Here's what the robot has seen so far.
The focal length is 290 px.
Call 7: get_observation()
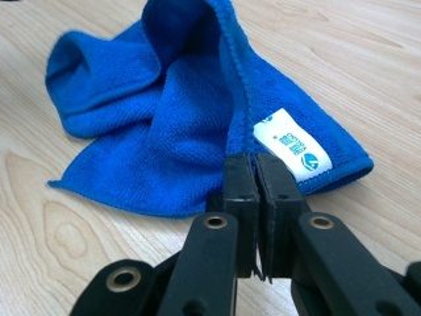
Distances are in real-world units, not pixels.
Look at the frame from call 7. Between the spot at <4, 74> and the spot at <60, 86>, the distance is 8.2 centimetres.
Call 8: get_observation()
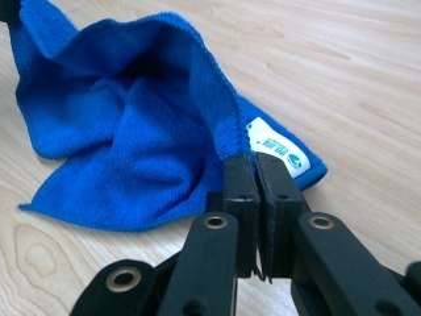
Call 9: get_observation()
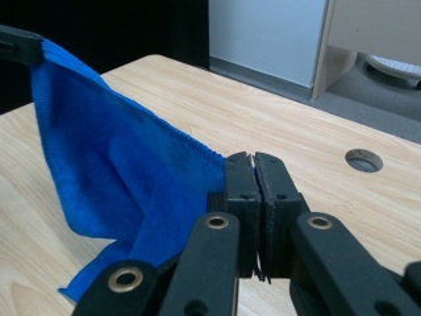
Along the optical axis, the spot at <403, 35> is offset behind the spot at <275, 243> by 112.0 centimetres.
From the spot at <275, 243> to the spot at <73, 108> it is 24.0 centimetres.
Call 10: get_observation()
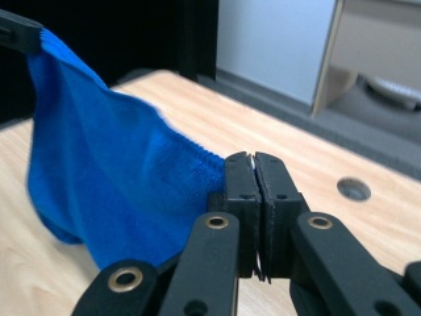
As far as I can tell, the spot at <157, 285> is 5.7 centimetres from the camera.
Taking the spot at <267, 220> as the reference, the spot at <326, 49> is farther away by 134.9 centimetres.
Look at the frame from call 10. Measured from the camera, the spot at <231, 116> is 58.6 centimetres away.
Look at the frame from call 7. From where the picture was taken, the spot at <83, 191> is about 16.7 centimetres away.
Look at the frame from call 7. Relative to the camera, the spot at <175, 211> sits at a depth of 15.3 centimetres.
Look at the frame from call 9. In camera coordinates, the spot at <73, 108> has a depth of 26.0 centimetres.
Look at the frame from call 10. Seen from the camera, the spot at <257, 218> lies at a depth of 7.7 centimetres.
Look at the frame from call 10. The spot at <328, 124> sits 159.9 centimetres from the camera.
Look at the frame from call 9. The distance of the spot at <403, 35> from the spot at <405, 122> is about 43.9 centimetres.
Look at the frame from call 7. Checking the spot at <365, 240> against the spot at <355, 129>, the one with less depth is the spot at <365, 240>.
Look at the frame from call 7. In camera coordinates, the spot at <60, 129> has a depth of 21.1 centimetres.
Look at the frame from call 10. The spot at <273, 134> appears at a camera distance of 53.4 centimetres.
